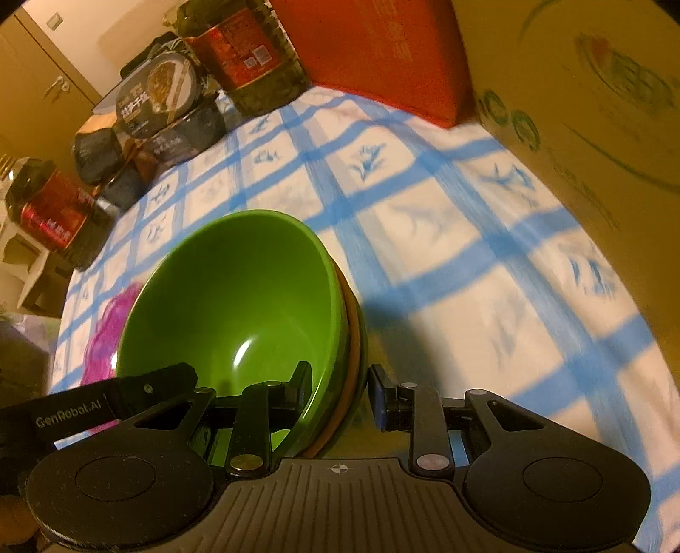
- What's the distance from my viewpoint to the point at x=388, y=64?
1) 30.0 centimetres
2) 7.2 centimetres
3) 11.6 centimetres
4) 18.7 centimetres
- 1
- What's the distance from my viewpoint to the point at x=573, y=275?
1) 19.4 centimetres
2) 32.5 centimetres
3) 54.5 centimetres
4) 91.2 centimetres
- 1
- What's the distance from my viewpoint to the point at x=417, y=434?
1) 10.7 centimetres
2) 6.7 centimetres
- 2
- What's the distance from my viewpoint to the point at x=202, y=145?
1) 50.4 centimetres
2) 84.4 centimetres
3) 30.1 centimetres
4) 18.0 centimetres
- 1
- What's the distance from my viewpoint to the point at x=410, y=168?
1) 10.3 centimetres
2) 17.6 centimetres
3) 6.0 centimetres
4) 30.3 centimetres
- 4
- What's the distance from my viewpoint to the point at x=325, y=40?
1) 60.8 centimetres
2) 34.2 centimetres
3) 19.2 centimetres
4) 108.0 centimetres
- 2
